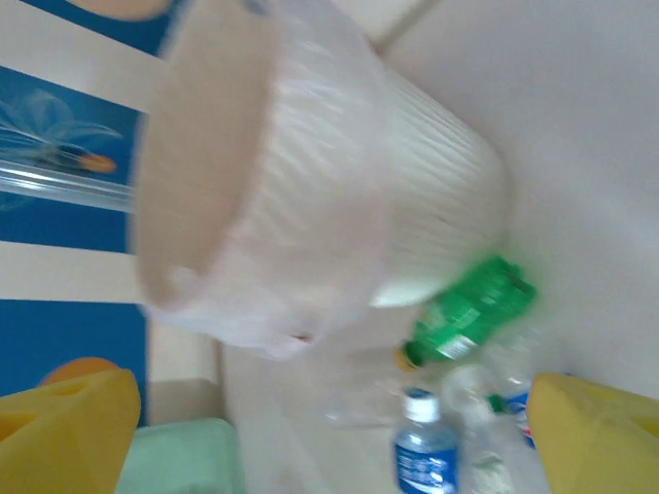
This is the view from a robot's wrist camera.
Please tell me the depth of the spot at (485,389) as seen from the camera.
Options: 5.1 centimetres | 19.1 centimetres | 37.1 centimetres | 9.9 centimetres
37.1 centimetres
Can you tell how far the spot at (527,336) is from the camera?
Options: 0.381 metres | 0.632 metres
0.381 metres
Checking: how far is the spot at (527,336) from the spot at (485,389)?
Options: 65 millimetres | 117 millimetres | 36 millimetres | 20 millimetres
65 millimetres
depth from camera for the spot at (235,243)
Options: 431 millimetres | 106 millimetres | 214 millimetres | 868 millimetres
214 millimetres
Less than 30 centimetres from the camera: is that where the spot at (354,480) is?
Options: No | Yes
No
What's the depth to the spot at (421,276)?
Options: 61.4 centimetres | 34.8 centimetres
34.8 centimetres
